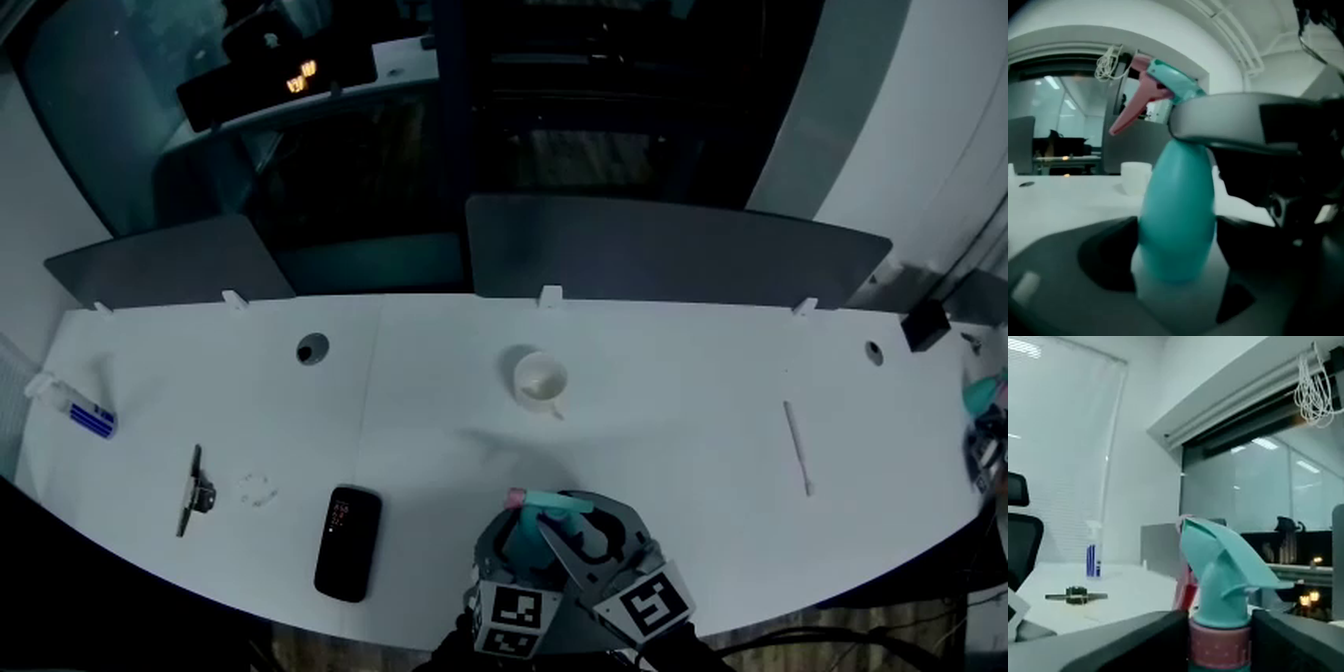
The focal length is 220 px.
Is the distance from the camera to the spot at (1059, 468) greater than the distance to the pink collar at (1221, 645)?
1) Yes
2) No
1

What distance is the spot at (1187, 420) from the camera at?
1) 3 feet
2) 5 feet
2

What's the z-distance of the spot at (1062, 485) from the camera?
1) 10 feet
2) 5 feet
2

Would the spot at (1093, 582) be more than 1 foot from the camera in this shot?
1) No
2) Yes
2

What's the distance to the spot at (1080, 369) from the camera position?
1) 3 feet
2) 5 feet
2

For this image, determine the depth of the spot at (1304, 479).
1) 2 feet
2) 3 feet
2

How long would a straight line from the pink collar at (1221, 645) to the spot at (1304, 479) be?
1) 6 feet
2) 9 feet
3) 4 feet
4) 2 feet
3

